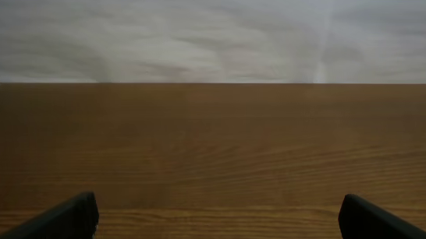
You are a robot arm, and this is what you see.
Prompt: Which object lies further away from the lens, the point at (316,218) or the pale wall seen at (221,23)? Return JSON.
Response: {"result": "pale wall seen at (221,23)"}

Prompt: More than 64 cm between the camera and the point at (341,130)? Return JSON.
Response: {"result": false}

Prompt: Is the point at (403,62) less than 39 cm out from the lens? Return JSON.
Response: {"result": false}

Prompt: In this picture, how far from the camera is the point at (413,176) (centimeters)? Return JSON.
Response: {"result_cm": 35.5}

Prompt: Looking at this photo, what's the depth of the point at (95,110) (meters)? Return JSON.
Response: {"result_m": 0.514}

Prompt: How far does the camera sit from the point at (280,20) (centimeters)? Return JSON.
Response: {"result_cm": 56.2}

